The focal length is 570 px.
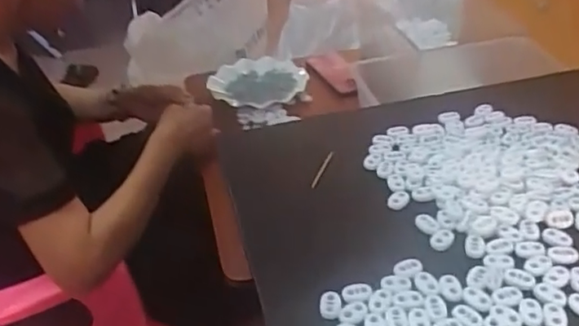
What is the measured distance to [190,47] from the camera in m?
1.494

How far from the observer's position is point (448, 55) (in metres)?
0.884

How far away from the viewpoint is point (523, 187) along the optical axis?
1.621 ft

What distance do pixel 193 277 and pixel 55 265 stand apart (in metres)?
0.240

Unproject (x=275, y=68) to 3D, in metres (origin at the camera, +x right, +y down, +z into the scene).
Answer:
(-0.029, -0.191, 1.154)

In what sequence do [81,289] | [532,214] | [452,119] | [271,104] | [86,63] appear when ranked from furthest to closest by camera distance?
[86,63], [271,104], [81,289], [452,119], [532,214]

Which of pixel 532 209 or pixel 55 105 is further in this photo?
pixel 55 105

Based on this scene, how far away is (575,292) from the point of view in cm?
41.5

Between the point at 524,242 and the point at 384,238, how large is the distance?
286 millimetres

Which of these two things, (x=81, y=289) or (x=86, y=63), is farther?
(x=86, y=63)

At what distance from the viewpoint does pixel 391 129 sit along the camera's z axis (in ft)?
1.924

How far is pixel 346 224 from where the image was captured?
74.6 centimetres

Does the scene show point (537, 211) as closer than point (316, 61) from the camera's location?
Yes

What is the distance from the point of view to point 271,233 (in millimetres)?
817

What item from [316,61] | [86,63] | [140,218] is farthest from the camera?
[86,63]

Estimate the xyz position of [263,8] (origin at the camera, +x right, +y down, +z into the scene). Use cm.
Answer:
(-7.1, -42.8, 159.1)

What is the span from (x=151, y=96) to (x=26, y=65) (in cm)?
22.3

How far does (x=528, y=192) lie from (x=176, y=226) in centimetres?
54.0

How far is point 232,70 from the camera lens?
119.3cm

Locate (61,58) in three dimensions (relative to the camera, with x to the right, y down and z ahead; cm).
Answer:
(-107.5, -49.4, 271.1)

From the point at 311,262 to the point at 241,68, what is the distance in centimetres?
52.2

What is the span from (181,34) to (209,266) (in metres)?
0.781

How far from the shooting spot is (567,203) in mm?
485
